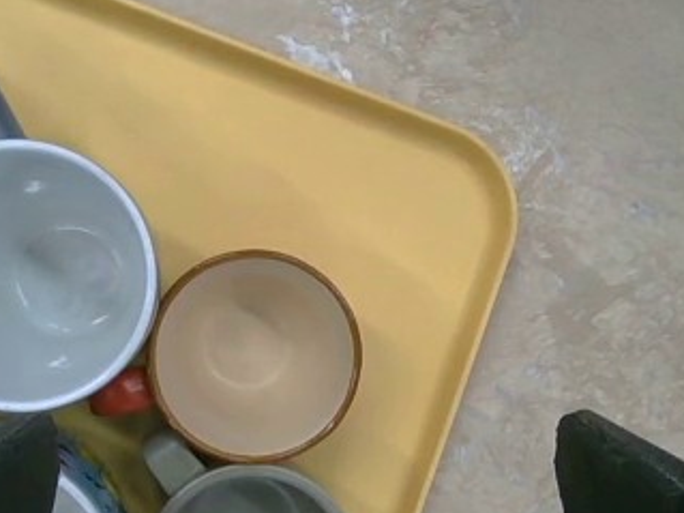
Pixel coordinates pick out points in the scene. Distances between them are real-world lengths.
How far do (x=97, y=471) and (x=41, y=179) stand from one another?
8.0cm

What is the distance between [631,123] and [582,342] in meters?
0.09

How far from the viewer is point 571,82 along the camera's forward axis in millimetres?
331

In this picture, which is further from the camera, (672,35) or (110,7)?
(672,35)

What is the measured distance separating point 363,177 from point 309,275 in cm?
7.2

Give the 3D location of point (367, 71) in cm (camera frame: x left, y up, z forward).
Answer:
(-0.9, 6.7, 31.8)

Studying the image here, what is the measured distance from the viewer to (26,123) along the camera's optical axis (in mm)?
294

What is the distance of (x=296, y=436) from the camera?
0.26 metres

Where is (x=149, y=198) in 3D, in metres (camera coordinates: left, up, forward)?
(0.069, 0.020, 0.301)

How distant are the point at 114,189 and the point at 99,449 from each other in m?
0.12

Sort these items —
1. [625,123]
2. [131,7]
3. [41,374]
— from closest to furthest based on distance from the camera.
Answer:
[41,374]
[131,7]
[625,123]

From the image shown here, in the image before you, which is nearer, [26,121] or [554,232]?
[26,121]

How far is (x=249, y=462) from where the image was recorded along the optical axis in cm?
25.3

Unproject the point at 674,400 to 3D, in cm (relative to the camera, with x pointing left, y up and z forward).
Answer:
(-13.3, -5.8, 33.7)

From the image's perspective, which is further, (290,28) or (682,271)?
(682,271)

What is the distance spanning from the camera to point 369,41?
1.044ft

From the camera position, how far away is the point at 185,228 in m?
0.30

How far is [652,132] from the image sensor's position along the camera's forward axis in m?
0.34

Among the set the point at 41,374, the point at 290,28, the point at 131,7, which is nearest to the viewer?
the point at 41,374

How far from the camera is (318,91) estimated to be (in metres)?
0.31

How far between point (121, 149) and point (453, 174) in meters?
0.12

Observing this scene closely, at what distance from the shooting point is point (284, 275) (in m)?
0.27

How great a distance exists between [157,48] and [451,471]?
190mm
